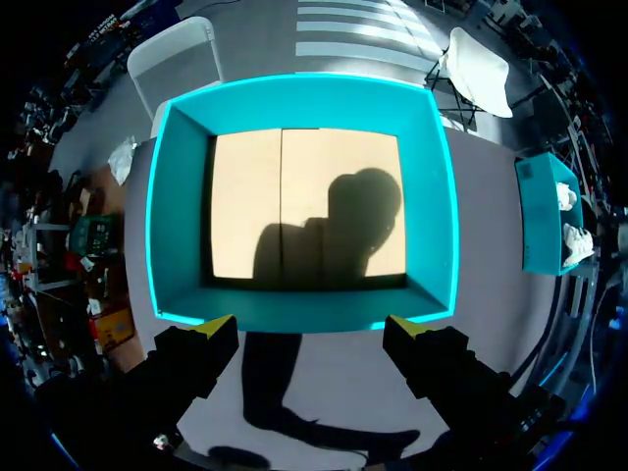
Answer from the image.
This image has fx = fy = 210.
Question: Tell me if the spot at pixel (156, 259) is beyond 500 millimeters from the camera. Answer in JSON.
Answer: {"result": false}

Question: What is the depth separation between the spot at pixel (382, 320) and the spot at pixel (264, 270), the farther of the two (millimeters)? Answer in JSON.
Answer: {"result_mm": 125}

Question: camera to the spot at pixel (218, 243) distance pls
[millimeters] Answer in JSON.
Answer: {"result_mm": 331}

Question: Need depth of the spot at pixel (324, 218) from the camera. [millimeters] Answer in JSON.
Answer: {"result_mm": 333}

Question: Can you estimate how far the spot at pixel (468, 327) is from the spot at pixel (324, 218) (millimeters)? Answer in JSON.
Answer: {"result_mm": 409}

Question: How far from the camera would you say the spot at pixel (257, 227) is (millimeters)? Answer in JSON.
Answer: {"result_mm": 331}

Question: Say the depth of the spot at pixel (468, 327). [millimeters] Answer in JSON.
Answer: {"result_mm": 342}

